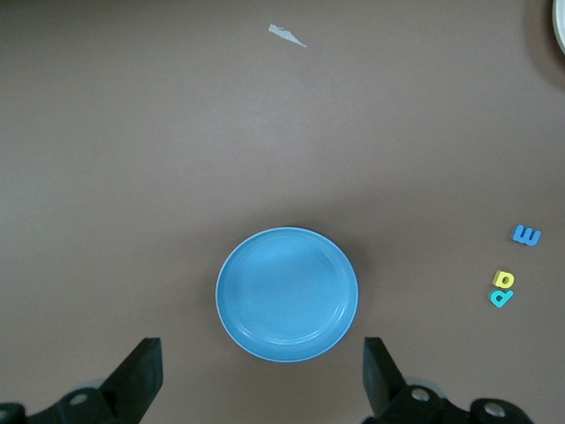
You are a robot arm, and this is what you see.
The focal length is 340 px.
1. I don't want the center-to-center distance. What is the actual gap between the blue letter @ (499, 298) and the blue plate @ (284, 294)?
20.3 centimetres
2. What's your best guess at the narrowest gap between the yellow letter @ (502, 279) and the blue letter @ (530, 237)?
4.5 centimetres
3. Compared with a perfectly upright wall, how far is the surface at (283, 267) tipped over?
90 deg
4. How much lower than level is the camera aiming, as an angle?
82 deg
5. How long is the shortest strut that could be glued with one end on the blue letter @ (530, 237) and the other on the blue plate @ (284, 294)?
23.4 centimetres
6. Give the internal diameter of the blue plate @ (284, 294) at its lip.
18.6 centimetres
